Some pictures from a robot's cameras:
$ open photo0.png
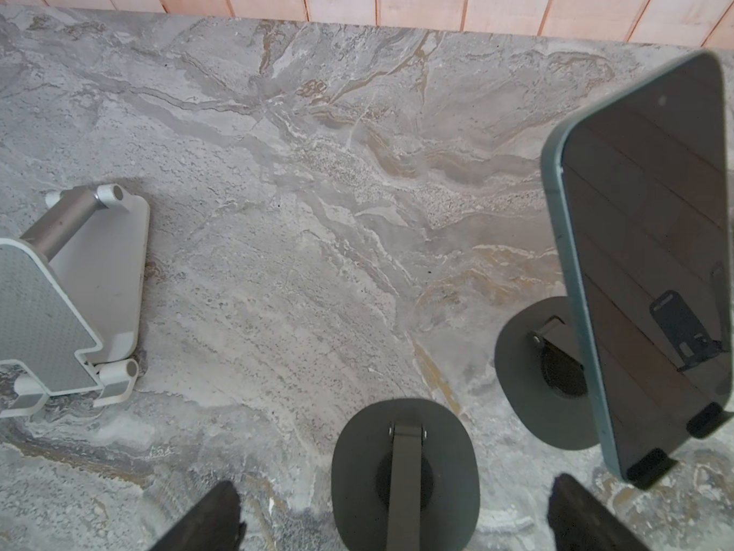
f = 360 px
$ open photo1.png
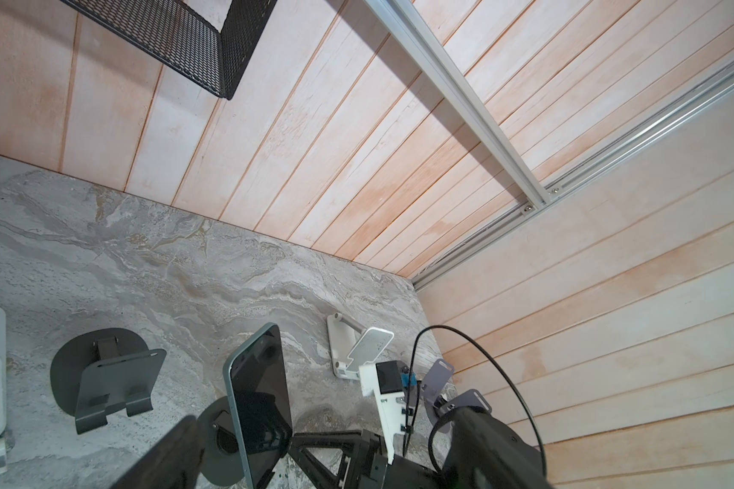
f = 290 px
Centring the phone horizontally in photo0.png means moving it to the left.
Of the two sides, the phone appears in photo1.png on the left.
